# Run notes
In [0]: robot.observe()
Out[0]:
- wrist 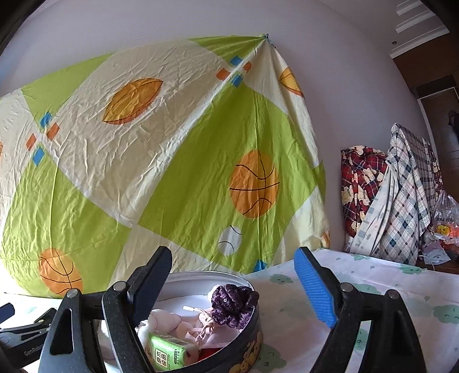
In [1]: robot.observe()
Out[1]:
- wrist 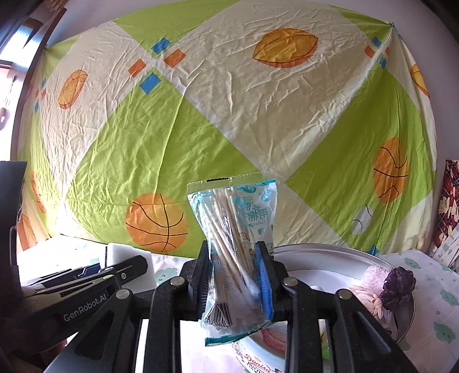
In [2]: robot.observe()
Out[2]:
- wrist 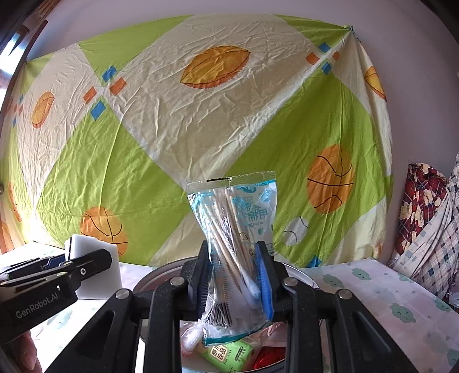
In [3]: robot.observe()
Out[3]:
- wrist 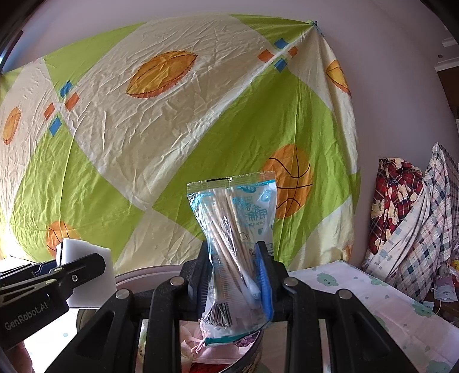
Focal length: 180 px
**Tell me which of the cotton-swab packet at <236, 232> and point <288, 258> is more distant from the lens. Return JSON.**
{"estimate": "point <288, 258>"}

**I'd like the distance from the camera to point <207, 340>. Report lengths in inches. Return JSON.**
{"estimate_in": 2.9}

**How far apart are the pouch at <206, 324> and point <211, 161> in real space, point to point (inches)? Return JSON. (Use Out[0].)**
{"estimate_in": 13.4}

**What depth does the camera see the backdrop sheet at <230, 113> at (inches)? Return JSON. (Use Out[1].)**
{"estimate_in": 12.1}

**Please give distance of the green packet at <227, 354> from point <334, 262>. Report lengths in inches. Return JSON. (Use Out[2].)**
{"estimate_in": 15.4}

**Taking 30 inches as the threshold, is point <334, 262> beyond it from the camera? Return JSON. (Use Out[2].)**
{"estimate": false}

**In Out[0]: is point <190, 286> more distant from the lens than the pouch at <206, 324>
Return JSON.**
{"estimate": true}

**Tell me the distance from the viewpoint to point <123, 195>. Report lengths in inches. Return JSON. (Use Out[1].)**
{"estimate_in": 13.3}

